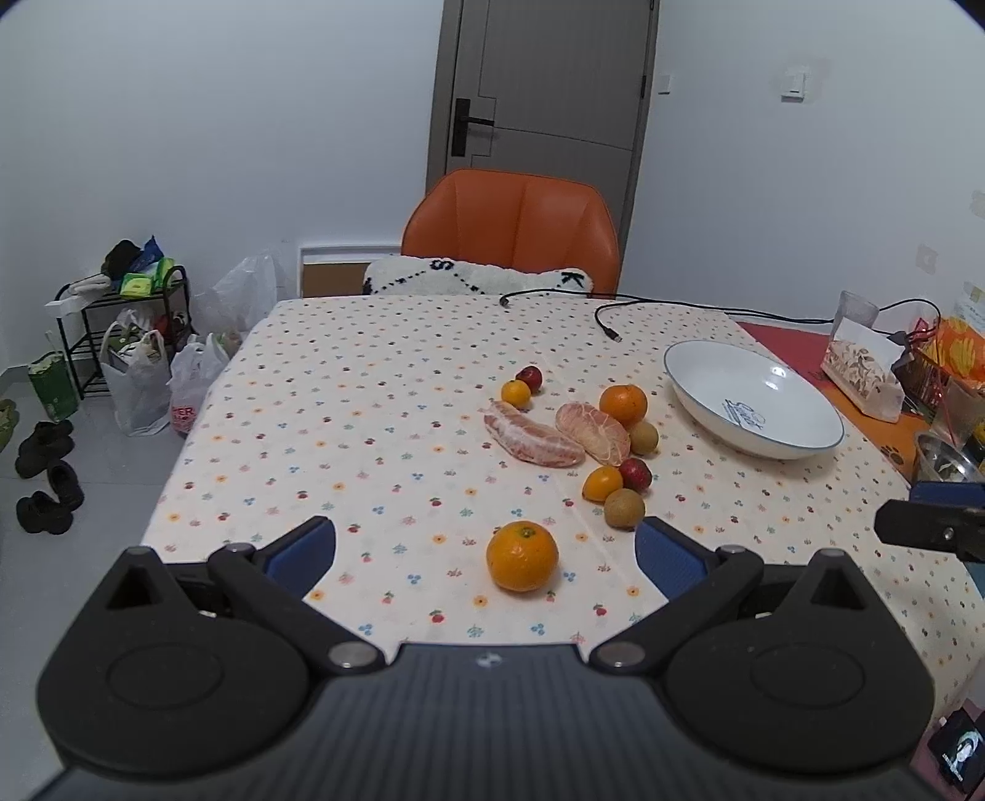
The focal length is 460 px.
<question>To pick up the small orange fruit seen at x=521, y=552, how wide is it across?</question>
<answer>0.038 m</answer>
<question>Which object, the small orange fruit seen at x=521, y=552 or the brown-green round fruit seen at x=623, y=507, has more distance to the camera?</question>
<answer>The brown-green round fruit</answer>
